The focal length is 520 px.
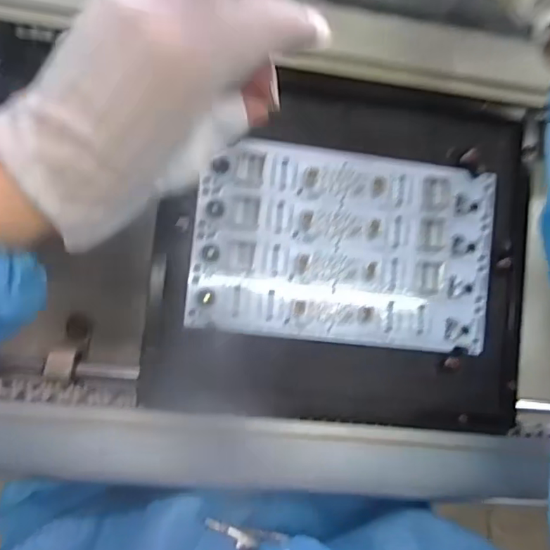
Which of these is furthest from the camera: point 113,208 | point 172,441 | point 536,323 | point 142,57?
point 536,323

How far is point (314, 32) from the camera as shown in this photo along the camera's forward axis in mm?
240

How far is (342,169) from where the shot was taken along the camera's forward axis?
363 millimetres

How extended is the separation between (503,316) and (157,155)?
273mm

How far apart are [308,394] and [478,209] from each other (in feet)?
0.599

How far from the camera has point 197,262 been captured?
0.349 metres

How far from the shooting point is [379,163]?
36.8cm

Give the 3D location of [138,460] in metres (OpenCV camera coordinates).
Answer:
(-0.088, 0.121, 0.334)

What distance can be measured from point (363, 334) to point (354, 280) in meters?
0.039

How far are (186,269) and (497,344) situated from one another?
22.7 cm

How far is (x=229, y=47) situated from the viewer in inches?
8.02

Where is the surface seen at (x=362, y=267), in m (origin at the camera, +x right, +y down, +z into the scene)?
(0.062, -0.004, 0.363)

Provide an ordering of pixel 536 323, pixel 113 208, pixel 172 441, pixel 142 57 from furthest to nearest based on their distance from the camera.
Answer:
pixel 536 323 > pixel 172 441 > pixel 113 208 > pixel 142 57

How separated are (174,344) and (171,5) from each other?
0.204m

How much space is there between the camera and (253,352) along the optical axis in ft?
1.150

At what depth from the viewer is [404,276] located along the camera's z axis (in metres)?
0.365

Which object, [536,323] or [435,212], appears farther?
[536,323]

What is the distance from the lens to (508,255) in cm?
36.1

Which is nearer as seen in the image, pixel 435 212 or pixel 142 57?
pixel 142 57

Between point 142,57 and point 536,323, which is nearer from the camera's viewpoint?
point 142,57

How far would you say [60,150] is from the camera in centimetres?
20.1

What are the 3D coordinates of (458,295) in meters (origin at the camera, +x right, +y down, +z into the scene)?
(0.132, 0.015, 0.367)

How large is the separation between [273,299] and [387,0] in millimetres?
221
